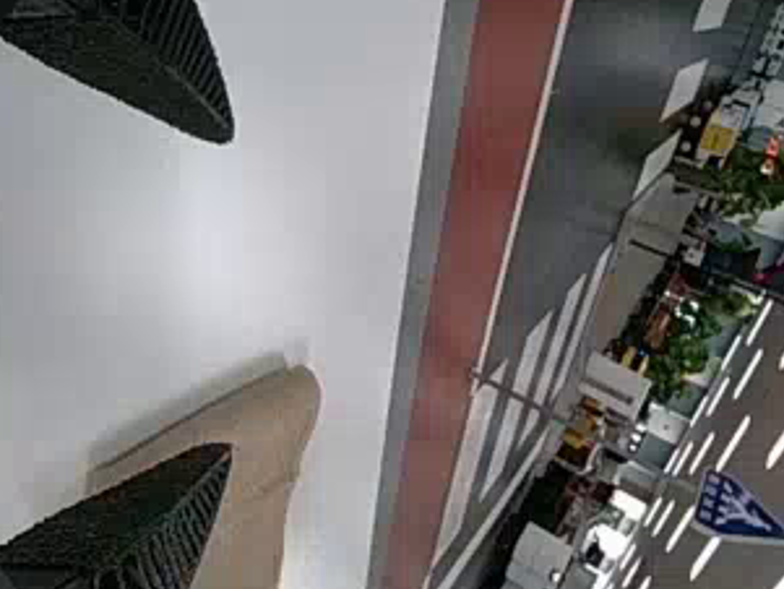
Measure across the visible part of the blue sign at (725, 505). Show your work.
True span ~ 41.3 cm
Opposite edges: (698, 499), (774, 518)
Apparent span = sqrt((774 - 698)**2 + (518 - 499)**2) = 78 px
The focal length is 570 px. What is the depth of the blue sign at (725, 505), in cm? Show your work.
Distance = focal length * true span / apparent span = 570 * 41.3 / 78 = 301.8 cm
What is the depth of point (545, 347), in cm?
569.8
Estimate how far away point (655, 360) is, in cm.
1033.8
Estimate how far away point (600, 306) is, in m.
7.497
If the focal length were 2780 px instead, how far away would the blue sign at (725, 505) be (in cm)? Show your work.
Distance = focal length * true span / apparent span = 2780 * 41.3 / 78 = 1472.0 cm
